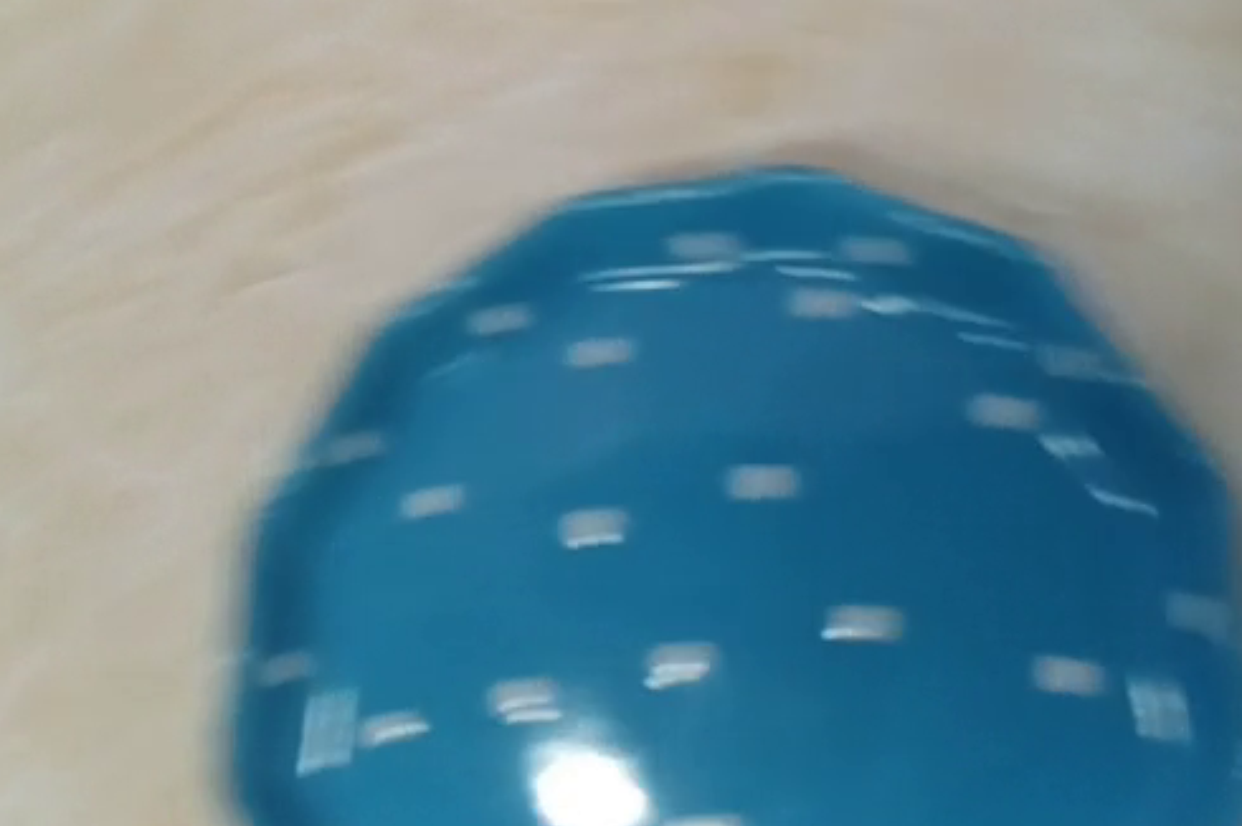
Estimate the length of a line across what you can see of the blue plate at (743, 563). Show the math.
Physical span ~ 19.2 cm
Opposite edges: (257, 549), (1233, 549)
Span in the image = 1233 - 257 = 976 px
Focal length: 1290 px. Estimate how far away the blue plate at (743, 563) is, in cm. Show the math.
Depth = focal length * physical span / span in the image = 1290 * 19.2 / 976 = 25.4 cm
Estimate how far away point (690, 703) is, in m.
0.235
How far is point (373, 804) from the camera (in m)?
0.246
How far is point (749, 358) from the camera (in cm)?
25.9
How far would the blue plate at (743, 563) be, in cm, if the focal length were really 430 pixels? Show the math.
Depth = focal length * physical span / span in the image = 430 * 19.2 / 976 = 8.5 cm
